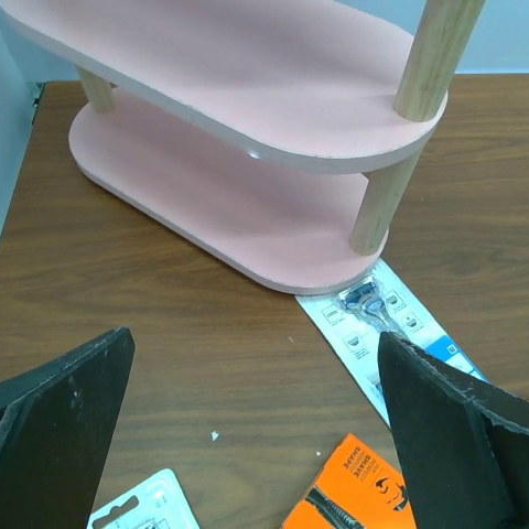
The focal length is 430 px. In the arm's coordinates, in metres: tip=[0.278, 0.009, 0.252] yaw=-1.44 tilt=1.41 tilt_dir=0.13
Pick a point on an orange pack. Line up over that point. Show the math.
Orange pack: at (356, 490)
Going straight down, the gripper lands at: (257, 457)
Offset right in the picture ≈ 0.075 m
Offset up in the picture ≈ -0.027 m
Picture right, in the arm's axes = (cos(yaw), sin(yaw)) = (cos(-1.44), sin(-1.44)) = (0.130, -0.991)
Picture up, in the arm's axes = (-sin(yaw), cos(yaw)) = (0.991, 0.130)
Move = offset right × picture right + offset up × picture up = 0.075 × (0.130, -0.991) + (-0.027) × (0.991, 0.130) = (-0.017, -0.078) m
Target = tip + move = (0.278, 0.009) + (-0.017, -0.078) = (0.261, -0.069) m
Distance to move = √((-0.017)² + (-0.078)²) = 0.080 m
Lined up before moving (within 0.02 m)? 0.080 ≥ 0.02, so no
